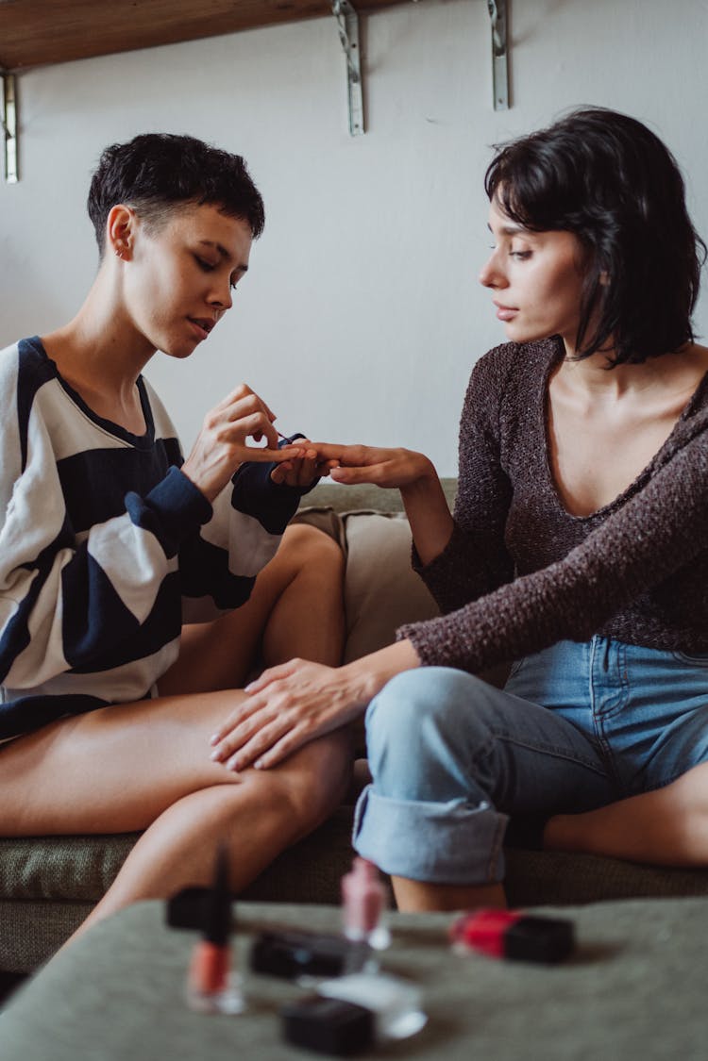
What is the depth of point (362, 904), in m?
0.65
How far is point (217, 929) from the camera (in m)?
0.57
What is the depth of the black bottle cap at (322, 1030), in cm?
52.0
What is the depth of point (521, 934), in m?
0.63
